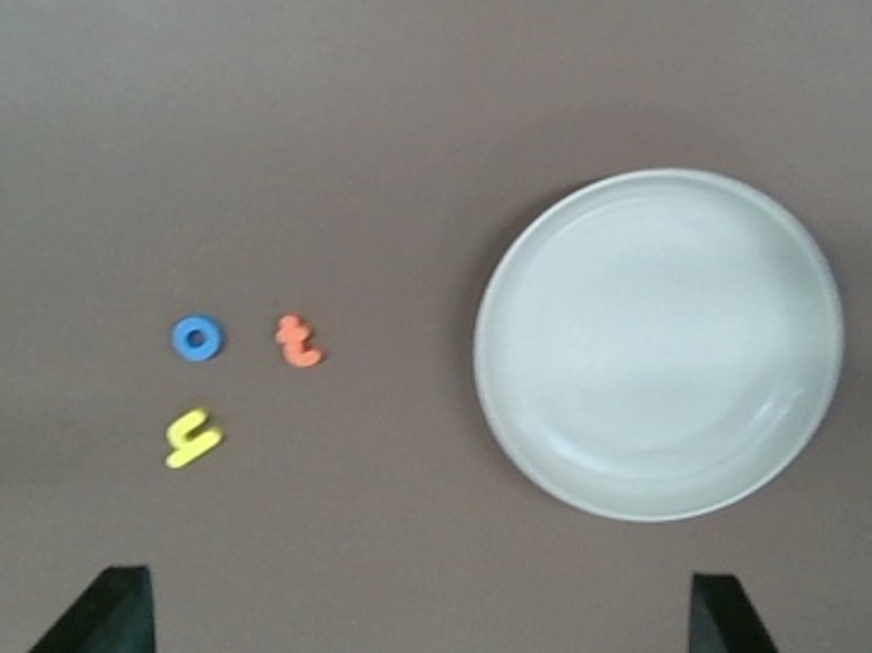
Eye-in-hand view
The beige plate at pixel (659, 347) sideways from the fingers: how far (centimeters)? Right by 10.9 cm.
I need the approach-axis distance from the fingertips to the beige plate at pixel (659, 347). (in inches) 13.8 in.
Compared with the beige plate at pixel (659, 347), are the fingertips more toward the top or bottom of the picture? Bottom.
